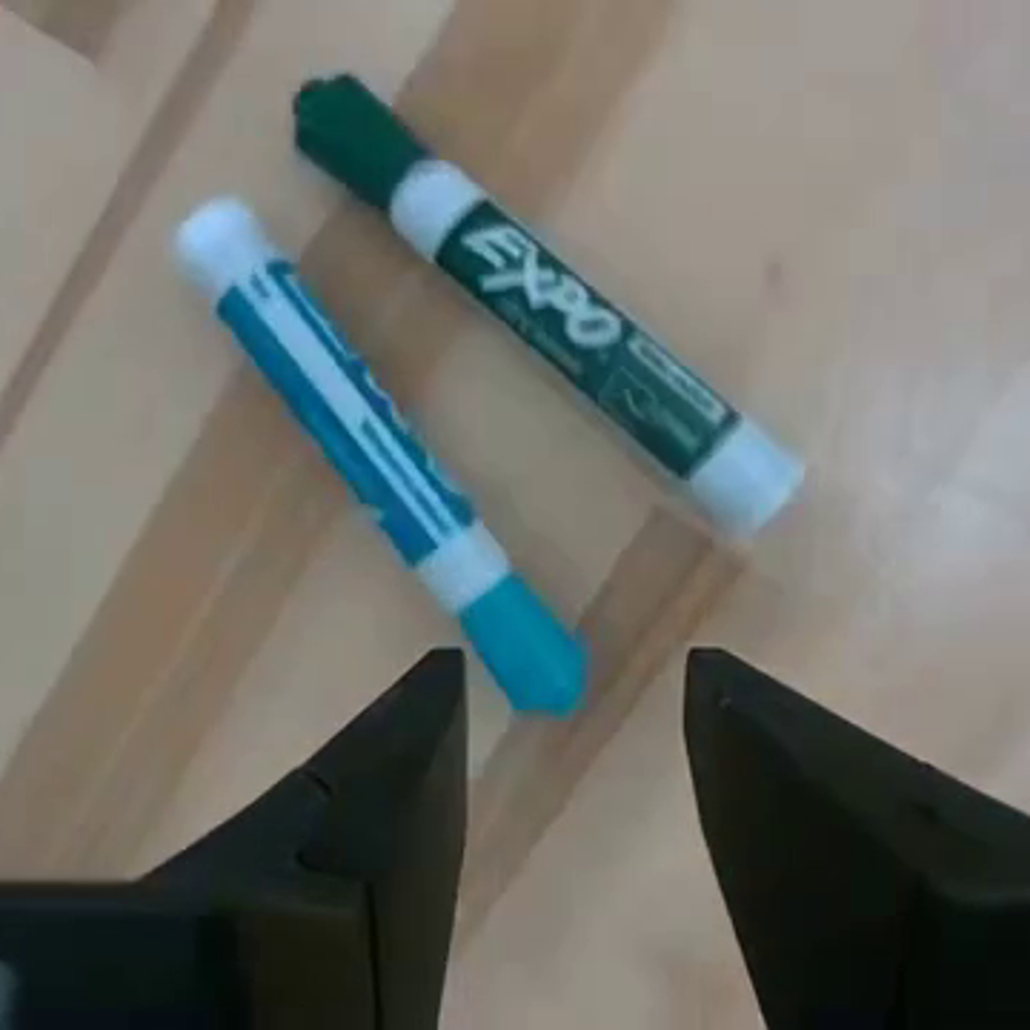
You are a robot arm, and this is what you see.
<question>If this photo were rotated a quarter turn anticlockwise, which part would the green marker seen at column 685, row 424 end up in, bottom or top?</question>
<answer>top</answer>
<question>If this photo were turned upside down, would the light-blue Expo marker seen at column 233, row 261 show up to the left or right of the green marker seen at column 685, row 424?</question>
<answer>right</answer>
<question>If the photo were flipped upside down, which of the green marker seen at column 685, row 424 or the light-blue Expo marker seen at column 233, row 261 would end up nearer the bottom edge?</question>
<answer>the light-blue Expo marker</answer>
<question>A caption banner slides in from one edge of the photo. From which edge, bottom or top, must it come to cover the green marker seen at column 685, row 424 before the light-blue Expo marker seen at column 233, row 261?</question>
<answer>bottom</answer>
